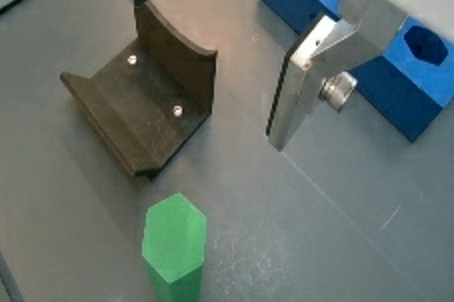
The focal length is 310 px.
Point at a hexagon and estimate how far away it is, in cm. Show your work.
Location: (175, 231)
Edges: (145, 257), (203, 257)
Span in pixels = 203 - 145 = 58 px
Real span ~ 3.3 cm
Depth = focal length * real span / span in pixels = 310 * 3.3 / 58 = 17.6 cm
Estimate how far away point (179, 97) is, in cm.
34.6
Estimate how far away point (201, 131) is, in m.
0.34
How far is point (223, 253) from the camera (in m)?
0.28
